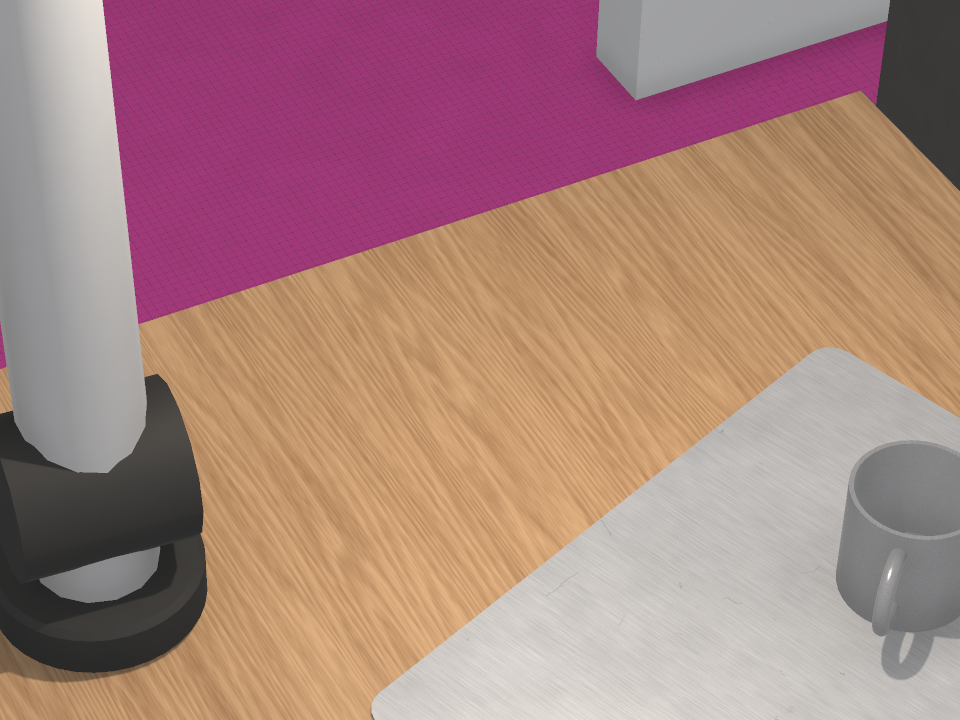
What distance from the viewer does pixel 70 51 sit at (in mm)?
1601

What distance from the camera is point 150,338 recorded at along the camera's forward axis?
2039 millimetres

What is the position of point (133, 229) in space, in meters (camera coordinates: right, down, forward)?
(-0.364, -0.137, 3.285)

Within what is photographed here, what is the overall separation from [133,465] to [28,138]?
0.743 feet

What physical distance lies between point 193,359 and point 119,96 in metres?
1.469

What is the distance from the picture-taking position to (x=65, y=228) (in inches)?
65.26

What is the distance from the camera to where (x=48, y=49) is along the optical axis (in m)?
1.593

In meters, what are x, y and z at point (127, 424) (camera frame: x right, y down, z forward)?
(-0.197, 0.036, 1.750)

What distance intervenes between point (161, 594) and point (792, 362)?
1.518 feet

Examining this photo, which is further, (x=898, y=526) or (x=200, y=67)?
(x=200, y=67)

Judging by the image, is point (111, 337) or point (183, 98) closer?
point (111, 337)

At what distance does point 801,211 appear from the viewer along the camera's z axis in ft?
7.047

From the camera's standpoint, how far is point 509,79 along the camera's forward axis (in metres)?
3.487

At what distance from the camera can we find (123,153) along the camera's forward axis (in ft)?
11.080

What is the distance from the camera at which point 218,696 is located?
1815 millimetres

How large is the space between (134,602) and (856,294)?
55.6 cm

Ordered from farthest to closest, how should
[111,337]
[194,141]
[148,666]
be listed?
[194,141] → [148,666] → [111,337]
